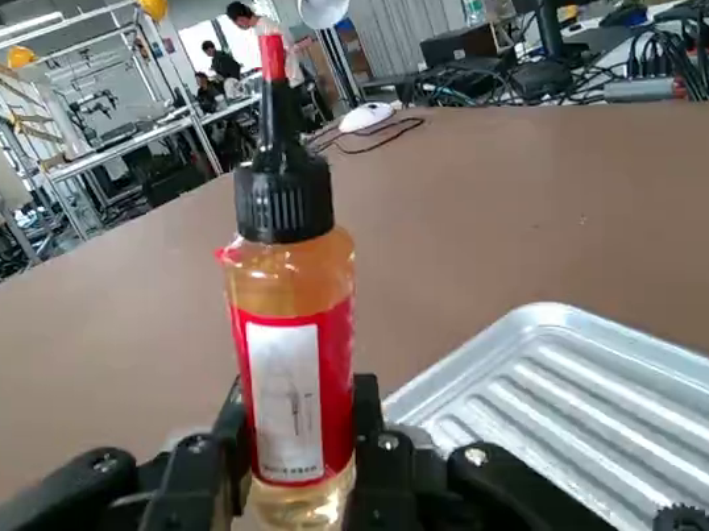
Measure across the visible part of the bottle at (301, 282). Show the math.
Physical size ≈ 2.9 cm
Opposite edges: (226, 282), (353, 282)
Size in the image = 353 − 226 = 127 px
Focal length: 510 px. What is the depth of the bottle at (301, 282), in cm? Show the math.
Distance from the camera = focal length × physical size / size in the image = 510 × 2.9 / 127 = 11.6 cm
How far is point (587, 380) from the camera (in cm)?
27.3
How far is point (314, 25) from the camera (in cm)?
105.9
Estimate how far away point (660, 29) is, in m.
0.654
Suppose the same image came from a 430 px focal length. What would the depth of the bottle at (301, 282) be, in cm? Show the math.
Distance from the camera = focal length × physical size / size in the image = 430 × 2.9 / 127 = 9.8 cm
